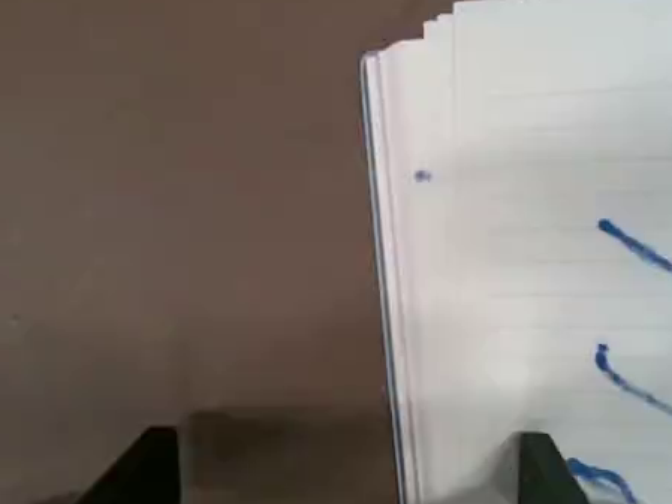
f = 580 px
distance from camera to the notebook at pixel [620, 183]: 5.2 inches.
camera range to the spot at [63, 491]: 6.5 inches.
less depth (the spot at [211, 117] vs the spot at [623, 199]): The spot at [623, 199].
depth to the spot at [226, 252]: 6.1 inches.
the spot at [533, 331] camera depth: 5.4 inches.
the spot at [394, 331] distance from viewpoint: 5.8 inches.
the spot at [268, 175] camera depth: 6.0 inches.
